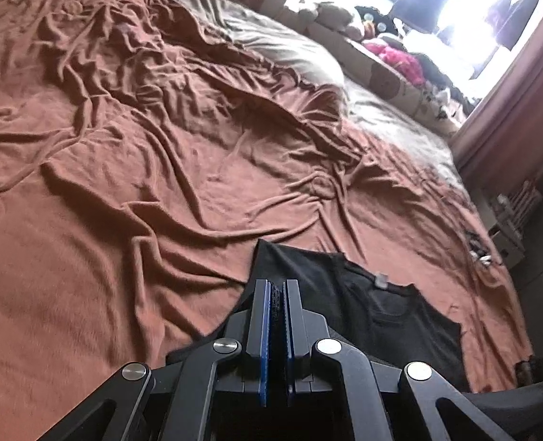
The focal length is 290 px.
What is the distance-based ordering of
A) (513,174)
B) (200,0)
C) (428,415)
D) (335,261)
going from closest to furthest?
(428,415) → (335,261) → (200,0) → (513,174)

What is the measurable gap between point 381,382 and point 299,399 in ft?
0.070

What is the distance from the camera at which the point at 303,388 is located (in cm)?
6.5

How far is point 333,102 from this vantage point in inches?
28.78

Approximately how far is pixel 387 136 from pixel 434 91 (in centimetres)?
82.0

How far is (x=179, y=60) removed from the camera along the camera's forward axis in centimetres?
59.8

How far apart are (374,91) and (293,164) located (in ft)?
3.885

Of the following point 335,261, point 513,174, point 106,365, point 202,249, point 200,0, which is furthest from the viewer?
point 513,174

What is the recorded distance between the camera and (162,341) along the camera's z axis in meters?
0.232

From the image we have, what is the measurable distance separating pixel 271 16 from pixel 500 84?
132.0 centimetres

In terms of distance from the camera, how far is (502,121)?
1.204 metres

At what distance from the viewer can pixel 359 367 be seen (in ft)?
0.212

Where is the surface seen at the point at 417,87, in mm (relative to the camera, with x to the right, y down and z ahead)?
(827, -750, 1386)

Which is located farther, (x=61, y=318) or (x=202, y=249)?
(x=202, y=249)

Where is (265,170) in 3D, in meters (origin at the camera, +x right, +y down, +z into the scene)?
(-0.011, -0.087, 0.511)

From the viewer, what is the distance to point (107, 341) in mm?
213

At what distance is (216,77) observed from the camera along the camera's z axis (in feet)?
1.919

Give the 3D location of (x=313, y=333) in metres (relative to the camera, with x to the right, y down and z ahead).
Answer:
(0.013, 0.035, 0.086)

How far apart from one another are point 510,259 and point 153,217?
188.5 cm

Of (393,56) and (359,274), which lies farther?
(393,56)

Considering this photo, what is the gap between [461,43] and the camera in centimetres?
164.7

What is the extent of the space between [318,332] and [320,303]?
284 millimetres

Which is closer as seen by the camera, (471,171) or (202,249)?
(202,249)
